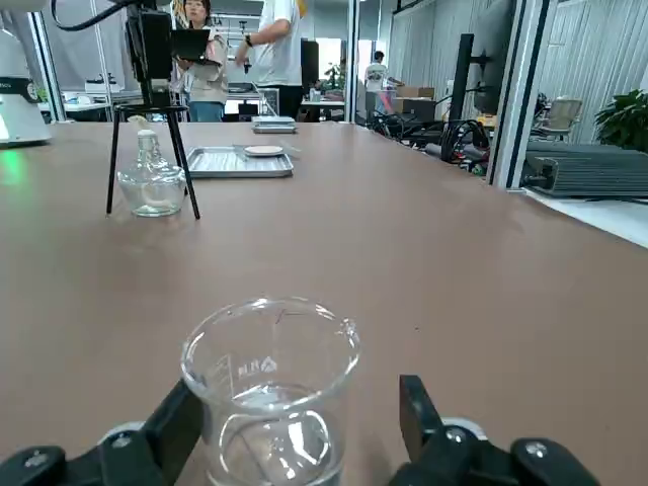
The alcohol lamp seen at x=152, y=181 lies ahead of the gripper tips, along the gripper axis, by 313 mm.
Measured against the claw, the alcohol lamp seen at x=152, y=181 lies left.
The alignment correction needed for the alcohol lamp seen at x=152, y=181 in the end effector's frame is 195 mm to the left and 93 mm up.
